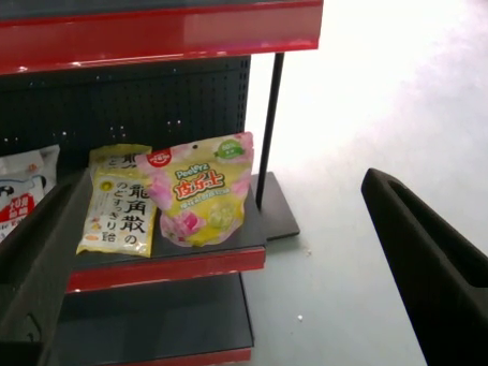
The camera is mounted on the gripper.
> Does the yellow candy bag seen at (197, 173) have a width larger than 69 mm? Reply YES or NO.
YES
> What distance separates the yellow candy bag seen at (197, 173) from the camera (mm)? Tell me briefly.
Somewhere near 533 mm.
